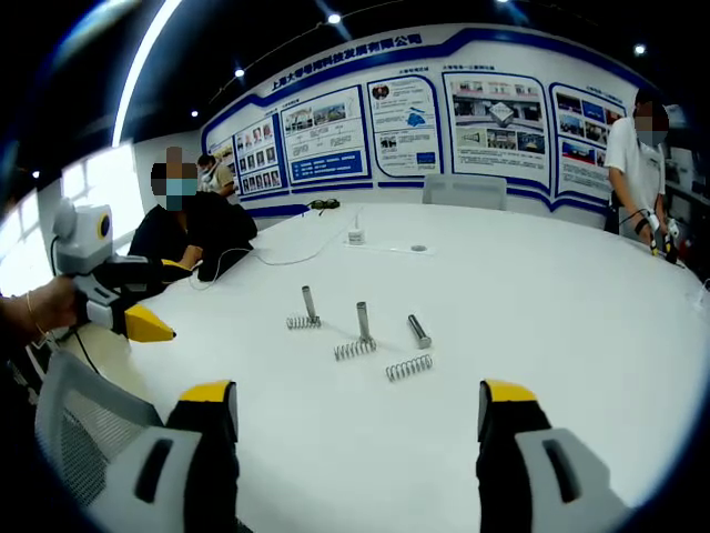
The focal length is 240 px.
Tell me how far into the scene the springs at (355,350) sits, measured from the camera. No need to be exact. Tell me briefly.

The depth is 29 cm.

Which is further off, the spot at (196,297) or the spot at (448,120)? Tell me briefly.

The spot at (448,120) lies farther out.

Estimate the true distance between the springs at (355,350) and the spot at (381,443). No need to be exact. Tell me briefly.

Close to 13 cm.

what is distance of the spot at (240,439) to the camera
No need to be exact. Tell me briefly.

Close to 17 cm.

Need depth of the spot at (351,265) from the camera. No need to be exact. Tell me briefly.

It's about 51 cm away.

i need the depth for the spot at (209,343)
No need to be exact. Tell me briefly.

Looks like 31 cm.

